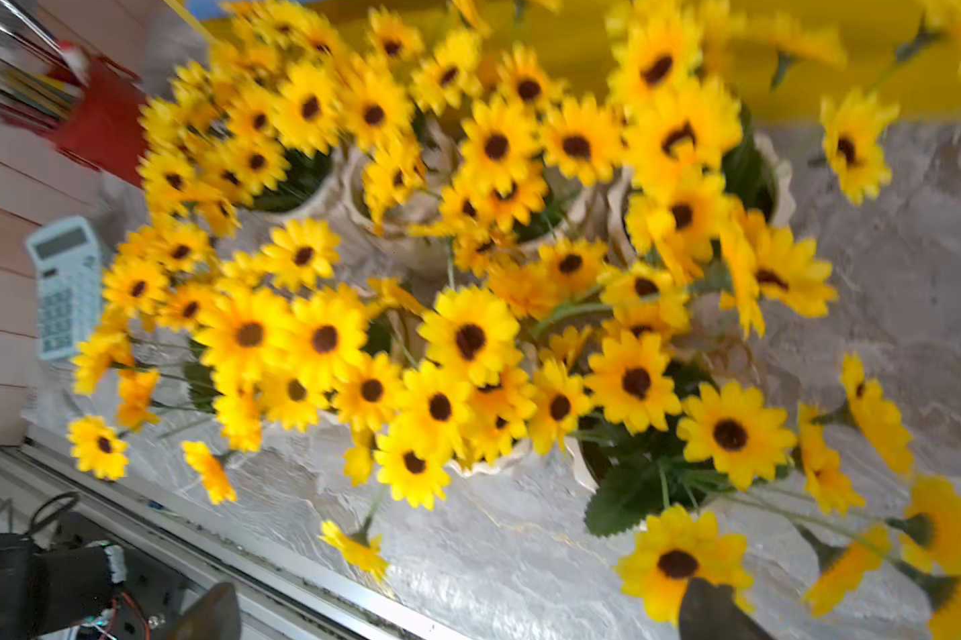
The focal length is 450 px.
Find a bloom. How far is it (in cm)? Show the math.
Pixel: (733, 433)
Opposite edges: (715, 466), (759, 390)
Apparent span = sqrt((759 - 715)^2 + (466 - 390)^2) = 88 px
Actual span: about 2.9 cm
Distance from the camera = focal length * actual span / apparent span = 450 * 2.9 / 88 = 14.8 cm
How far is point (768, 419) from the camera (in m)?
0.158
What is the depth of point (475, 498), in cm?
32.7
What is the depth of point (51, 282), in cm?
56.4
